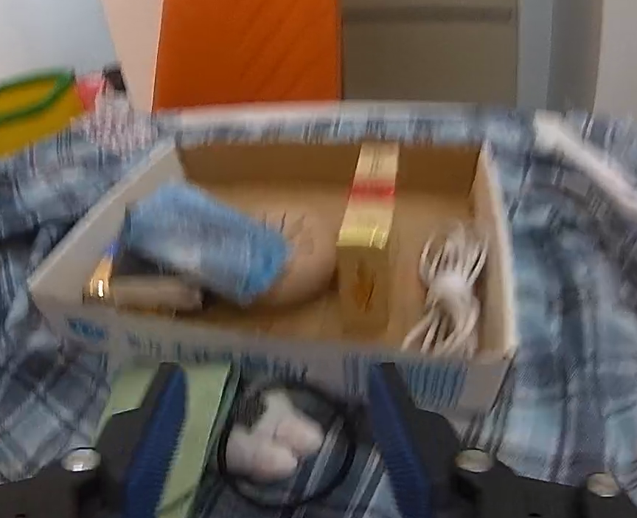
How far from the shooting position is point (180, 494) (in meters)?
0.146

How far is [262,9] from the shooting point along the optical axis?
0.588 m

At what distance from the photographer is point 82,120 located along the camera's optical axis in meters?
0.431

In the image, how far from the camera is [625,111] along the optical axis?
3.218ft

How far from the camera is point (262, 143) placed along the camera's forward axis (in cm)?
32.9

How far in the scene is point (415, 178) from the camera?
313 millimetres

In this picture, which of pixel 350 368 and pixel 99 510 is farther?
pixel 350 368

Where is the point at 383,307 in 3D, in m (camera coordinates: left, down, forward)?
(-0.031, 0.023, 0.215)

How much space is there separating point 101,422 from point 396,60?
40.14 inches

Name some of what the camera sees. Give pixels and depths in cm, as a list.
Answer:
- open cardboard box (495,230): 22.0 cm

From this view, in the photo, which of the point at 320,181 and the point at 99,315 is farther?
the point at 320,181

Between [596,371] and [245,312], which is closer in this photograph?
[596,371]

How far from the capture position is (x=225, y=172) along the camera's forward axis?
13.70 inches

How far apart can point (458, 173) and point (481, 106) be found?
845 mm

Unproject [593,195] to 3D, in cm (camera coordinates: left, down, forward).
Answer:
(-18.6, -4.2, 26.2)

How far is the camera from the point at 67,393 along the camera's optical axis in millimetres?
211

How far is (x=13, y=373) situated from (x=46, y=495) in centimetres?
19.8

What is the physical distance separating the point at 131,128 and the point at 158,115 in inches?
1.92
